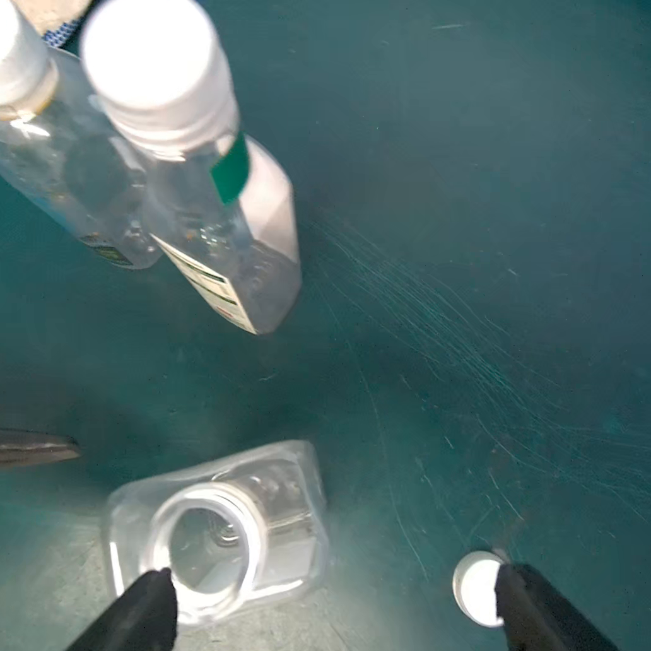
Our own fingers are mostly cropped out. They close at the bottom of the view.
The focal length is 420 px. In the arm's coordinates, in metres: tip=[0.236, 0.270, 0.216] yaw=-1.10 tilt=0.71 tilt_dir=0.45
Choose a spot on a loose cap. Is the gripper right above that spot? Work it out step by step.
Loose cap: pixel (475, 588)
Spot straight below the gripper: (326, 509)
Gap right in the image: about 0.099 m
Gap up in the image: about -0.046 m
Image right, in the arm's axes = (cos(yaw), sin(yaw)) = (cos(-1.10), sin(-1.10)) = (0.454, -0.891)
Image up, in the arm's axes = (-sin(yaw), cos(yaw)) = (0.891, 0.454)
Move = gap right * image right + gap up * image up = 0.099 * (0.454, -0.891) + (-0.046) * (0.891, 0.454) = (0.004, -0.109) m
Goal = tip + move = (0.236, 0.270) + (0.004, -0.109) = (0.240, 0.161) m
Distance to move = sqrt(0.004^2 + (-0.109)^2) = 0.109 m
Lined up (within 0.02 m)? 0.109 >= 0.02, so no
